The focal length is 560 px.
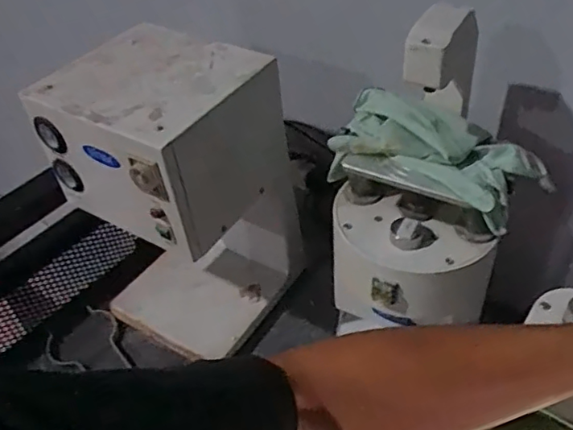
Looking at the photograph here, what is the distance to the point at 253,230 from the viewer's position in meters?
1.082

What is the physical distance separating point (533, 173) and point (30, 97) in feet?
1.946

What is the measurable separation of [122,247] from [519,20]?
2.473 ft

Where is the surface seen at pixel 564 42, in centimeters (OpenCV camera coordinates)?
(34.7, -21.5, 67.6)

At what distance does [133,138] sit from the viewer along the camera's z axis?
0.625 metres

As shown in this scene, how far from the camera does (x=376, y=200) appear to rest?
717 mm

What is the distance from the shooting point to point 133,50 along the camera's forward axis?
2.453 feet

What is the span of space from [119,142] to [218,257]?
414 millimetres

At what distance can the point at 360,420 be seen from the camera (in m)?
0.387

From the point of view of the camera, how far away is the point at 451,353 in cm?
38.7

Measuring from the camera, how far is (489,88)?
726mm

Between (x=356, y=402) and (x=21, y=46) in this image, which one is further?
(x=21, y=46)

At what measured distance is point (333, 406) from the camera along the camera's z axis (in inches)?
15.18

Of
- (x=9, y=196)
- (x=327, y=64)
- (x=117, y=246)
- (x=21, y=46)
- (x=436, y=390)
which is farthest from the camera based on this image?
(x=117, y=246)

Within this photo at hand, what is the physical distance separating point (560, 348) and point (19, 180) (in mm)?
788

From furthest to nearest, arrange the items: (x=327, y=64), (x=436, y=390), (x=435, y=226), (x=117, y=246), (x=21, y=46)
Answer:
(x=117, y=246), (x=327, y=64), (x=435, y=226), (x=21, y=46), (x=436, y=390)

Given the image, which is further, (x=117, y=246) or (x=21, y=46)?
(x=117, y=246)

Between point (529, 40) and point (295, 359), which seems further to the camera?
point (529, 40)

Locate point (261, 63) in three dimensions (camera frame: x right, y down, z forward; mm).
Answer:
(-31, -194, 712)

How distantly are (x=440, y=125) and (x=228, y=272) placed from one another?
52.8 cm

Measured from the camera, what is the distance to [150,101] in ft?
2.167

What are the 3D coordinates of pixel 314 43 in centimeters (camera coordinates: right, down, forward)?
(3.9, -23.6, 76.5)

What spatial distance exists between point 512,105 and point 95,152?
0.535 metres
